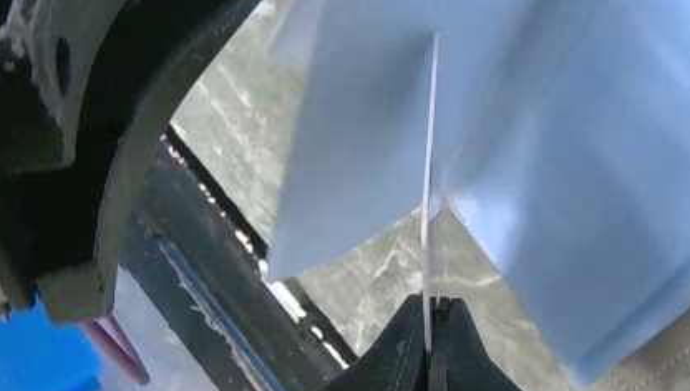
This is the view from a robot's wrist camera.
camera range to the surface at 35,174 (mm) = 135
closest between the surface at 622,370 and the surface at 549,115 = surface at 549,115
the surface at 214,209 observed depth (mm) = 326
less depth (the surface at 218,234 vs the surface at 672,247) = surface at 672,247
